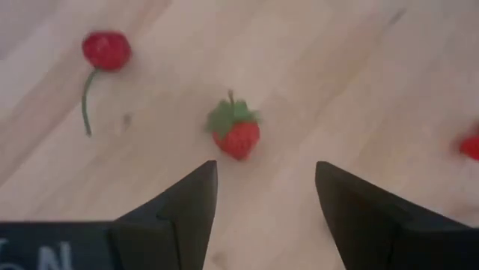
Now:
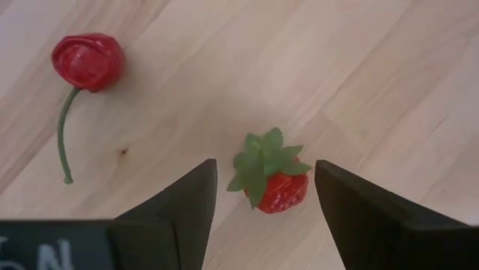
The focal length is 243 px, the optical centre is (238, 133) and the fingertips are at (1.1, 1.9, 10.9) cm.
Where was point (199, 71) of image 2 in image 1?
[183, 60]
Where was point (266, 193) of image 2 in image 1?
[227, 134]
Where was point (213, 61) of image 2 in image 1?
[194, 53]
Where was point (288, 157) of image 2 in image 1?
[250, 117]
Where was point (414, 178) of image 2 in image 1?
[348, 138]
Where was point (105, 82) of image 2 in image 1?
[117, 65]
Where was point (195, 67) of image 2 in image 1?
[181, 57]
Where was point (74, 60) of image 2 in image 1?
[97, 47]
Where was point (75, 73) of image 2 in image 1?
[98, 56]
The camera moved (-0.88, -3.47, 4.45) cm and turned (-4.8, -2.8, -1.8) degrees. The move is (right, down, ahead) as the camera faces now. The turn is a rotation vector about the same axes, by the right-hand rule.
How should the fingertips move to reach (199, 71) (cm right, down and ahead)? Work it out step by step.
Same point in image 1: (183, 60)
Lens distortion: small
Without the rotation = (183, 60) rotated by (4.8, 2.8, 1.8) degrees = (197, 36)
Parallax in y = 36 − 71 = -35 px
Pixels from centre = 36 − 133 = -97 px
Depth = (focal length × move down − pixels from centre × move ahead) ÷ parallax = (243 × (-3.47) − (-97) × 4.45) ÷ (-35) = (-843.21 − (-431.65)) ÷ (-35) = -411.56 ÷ (-35) = 11.8 cm
Right of the camera = (x − centre x) × depth ÷ focal length = (199 − 238) × 11.8 ÷ 243 = -1.9 cm
Down from the camera = (y − centre y) × depth ÷ focal length = (71 − 133) × 11.8 ÷ 243 = -3.0 cm
From the fingertips = (right, down, depth) − fingertips = (-1.9, -3.0, 11.8) − (1.1, 1.9, 10.9) = (-3.0, -4.9, 0.9) cm
Would closing now pinch that exact spot? no
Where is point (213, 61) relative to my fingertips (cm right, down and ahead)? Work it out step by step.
Same point in image 1: (194, 53)
Lens distortion: small
Without the rotation = (194, 53) rotated by (4.8, 2.8, 1.8) degrees = (208, 29)
Parallax in y = 29 − 61 = -32 px
Pixels from centre = 29 − 133 = -104 px
Depth = (focal length × move down − pixels from centre × move ahead) ÷ parallax = (243 × (-3.47) − (-104) × 4.45) ÷ (-32) = (-843.21 − (-462.8)) ÷ (-32) = -380.41 ÷ (-32) = 11.9 cm
Right of the camera = (x − centre x) × depth ÷ focal length = (213 − 238) × 11.9 ÷ 243 = -1.2 cm
Down from the camera = (y − centre y) × depth ÷ focal length = (61 − 133) × 11.9 ÷ 243 = -3.5 cm
From the fingertips = (right, down, depth) − fingertips = (-1.2, -3.5, 11.9) − (1.1, 1.9, 10.9) = (-2.3, -5.4, 1.0) cm
Would closing now pinch that exact spot? no
